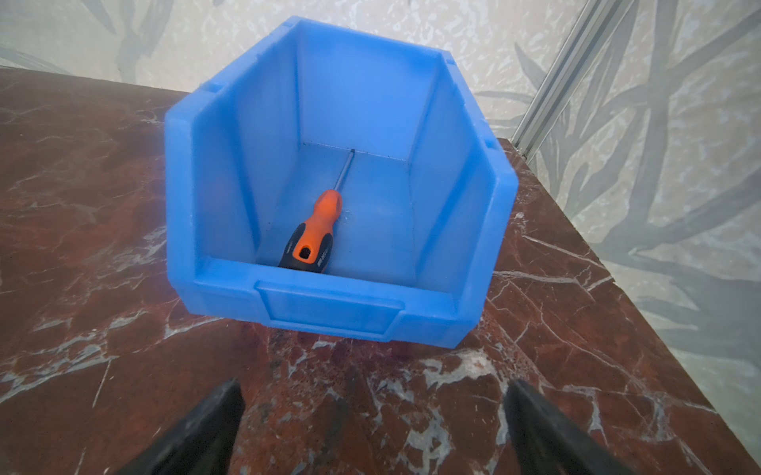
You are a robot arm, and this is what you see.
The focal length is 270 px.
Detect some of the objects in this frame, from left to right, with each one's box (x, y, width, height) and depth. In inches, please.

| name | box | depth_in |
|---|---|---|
| blue plastic bin | [166, 17, 352, 331] | 4.6 |
| orange black screwdriver | [279, 149, 76, 124] | 7.0 |

